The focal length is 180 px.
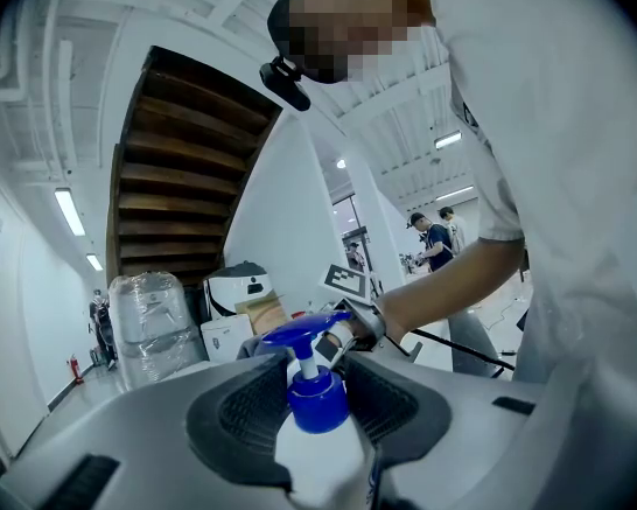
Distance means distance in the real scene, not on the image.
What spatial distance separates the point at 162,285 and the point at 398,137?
319.4cm

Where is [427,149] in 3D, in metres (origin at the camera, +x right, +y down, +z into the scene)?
(1.900, -1.852, 2.547)

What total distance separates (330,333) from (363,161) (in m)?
2.26

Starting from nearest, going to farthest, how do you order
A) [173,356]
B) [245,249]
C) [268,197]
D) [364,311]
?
1. [364,311]
2. [173,356]
3. [268,197]
4. [245,249]

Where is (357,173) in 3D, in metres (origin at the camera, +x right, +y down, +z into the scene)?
(0.472, -0.990, 2.001)

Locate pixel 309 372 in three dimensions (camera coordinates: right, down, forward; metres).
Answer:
(-0.004, 0.058, 0.075)

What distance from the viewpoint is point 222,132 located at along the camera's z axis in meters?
1.24

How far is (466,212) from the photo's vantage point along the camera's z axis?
397.1 cm

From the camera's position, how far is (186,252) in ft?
5.61

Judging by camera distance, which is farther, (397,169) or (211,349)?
(397,169)

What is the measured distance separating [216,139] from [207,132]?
0.384 feet

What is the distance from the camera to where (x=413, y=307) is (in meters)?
0.22

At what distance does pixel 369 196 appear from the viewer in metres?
1.94

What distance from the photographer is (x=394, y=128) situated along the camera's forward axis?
2034 mm

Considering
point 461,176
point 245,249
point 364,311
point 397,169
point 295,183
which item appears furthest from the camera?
point 461,176

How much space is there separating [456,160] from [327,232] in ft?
12.13

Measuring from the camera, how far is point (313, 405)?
0.223 feet

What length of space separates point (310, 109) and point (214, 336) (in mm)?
1986

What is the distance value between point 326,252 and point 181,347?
48.40 inches

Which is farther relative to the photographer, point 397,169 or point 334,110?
point 397,169

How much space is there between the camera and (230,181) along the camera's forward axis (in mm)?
1689

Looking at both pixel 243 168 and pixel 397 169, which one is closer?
pixel 243 168

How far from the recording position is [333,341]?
15.6 cm
